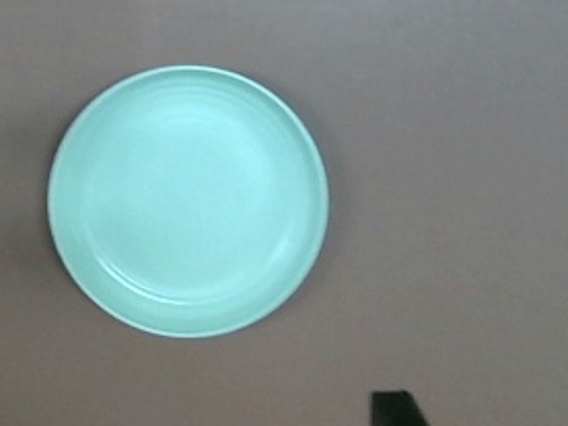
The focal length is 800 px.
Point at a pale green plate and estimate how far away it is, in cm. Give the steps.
Location: (190, 190)
Opposite edges: (50, 201), (328, 201)
Size in the image = 328 - 50 = 278 px
Actual size ≈ 19.8 cm
Distance = focal length * actual size / size in the image = 800 * 19.8 / 278 = 57.0 cm
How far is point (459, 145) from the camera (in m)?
0.58
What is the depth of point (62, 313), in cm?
59.7
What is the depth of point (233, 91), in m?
0.56
